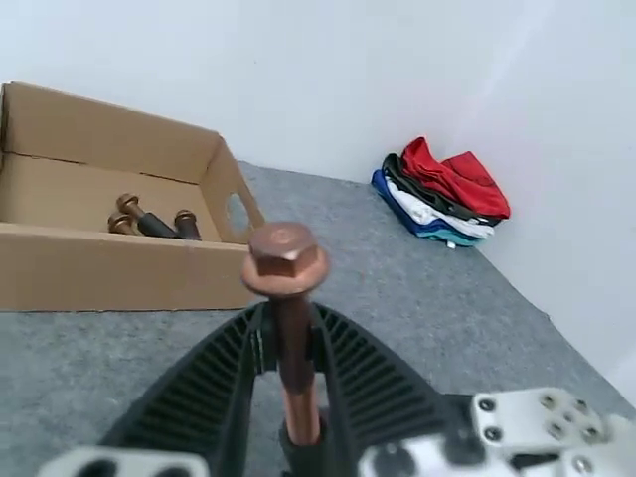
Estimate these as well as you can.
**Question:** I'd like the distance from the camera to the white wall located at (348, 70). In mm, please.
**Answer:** 584 millimeters.

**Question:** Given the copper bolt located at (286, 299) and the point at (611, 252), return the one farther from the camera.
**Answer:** The point at (611, 252).

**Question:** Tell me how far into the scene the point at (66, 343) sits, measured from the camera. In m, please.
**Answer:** 0.28 meters.

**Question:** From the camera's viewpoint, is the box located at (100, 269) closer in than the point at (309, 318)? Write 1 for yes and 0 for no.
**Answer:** 0

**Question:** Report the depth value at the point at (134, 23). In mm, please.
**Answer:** 429 millimeters.

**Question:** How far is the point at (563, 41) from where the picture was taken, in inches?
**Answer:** 26 inches.

